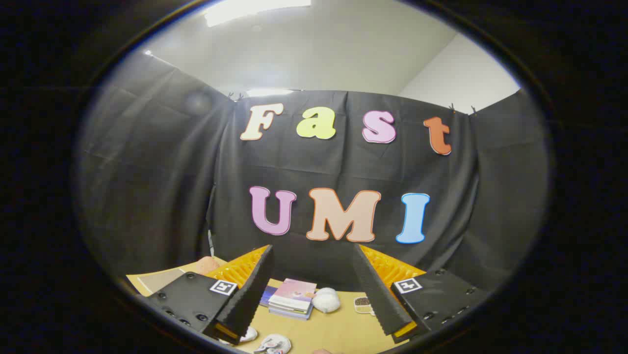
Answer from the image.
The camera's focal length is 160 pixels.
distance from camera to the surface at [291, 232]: 83.5 cm.
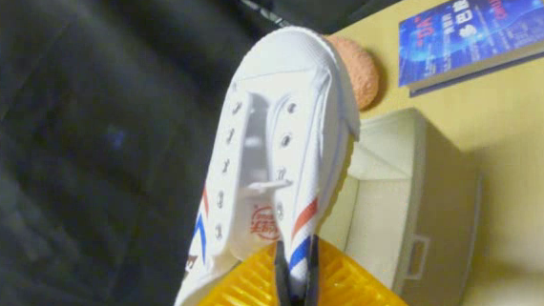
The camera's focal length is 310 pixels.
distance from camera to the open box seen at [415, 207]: 20.3 cm.
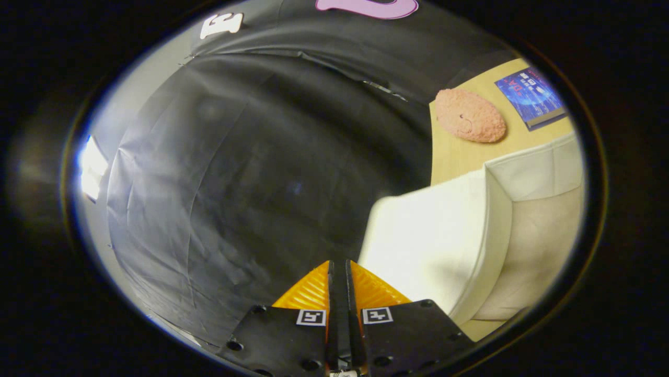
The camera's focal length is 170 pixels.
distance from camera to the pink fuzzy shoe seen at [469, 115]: 22.3 cm.
